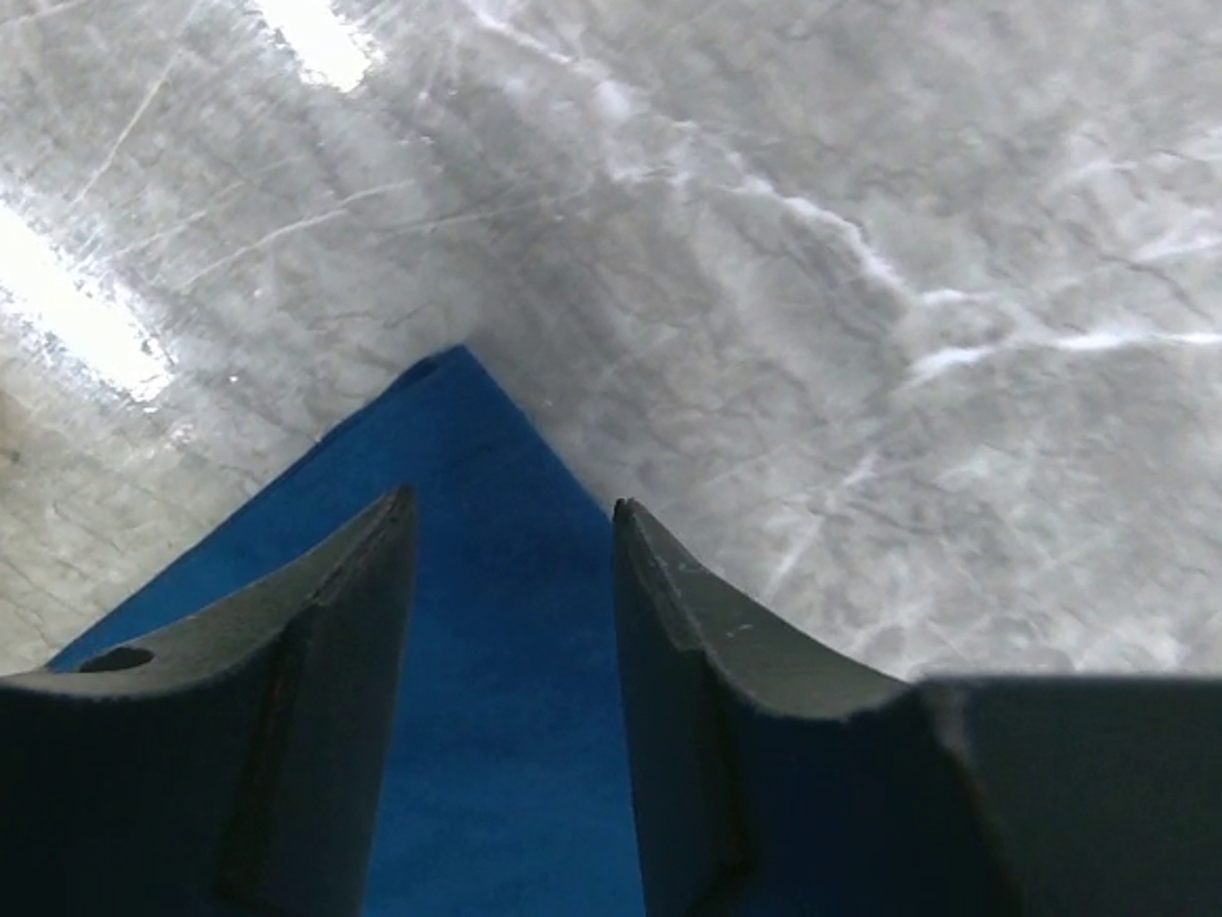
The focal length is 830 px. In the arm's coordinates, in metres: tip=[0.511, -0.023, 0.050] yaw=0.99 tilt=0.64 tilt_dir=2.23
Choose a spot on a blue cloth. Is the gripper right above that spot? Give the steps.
Blue cloth: at (503, 802)
Where the gripper would land: (484, 457)
Offset right in the picture ~ 0.004 m
Offset up in the picture ~ -0.094 m
Picture right, in the arm's axes = (cos(yaw), sin(yaw)) = (cos(0.99), sin(0.99)) = (0.549, 0.836)
Picture up, in the arm's axes = (-sin(yaw), cos(yaw)) = (-0.836, 0.549)
Move = offset right * picture right + offset up * picture up = 0.004 * (0.549, 0.836) + (-0.094) * (-0.836, 0.549) = (0.081, -0.048) m
Goal = tip + move = (0.511, -0.023) + (0.081, -0.048) = (0.592, -0.071) m
Distance to move = sqrt(0.081**2 + (-0.048)**2) = 0.094 m
Lined up (within 0.02 m)? 0.094 >= 0.02, so no
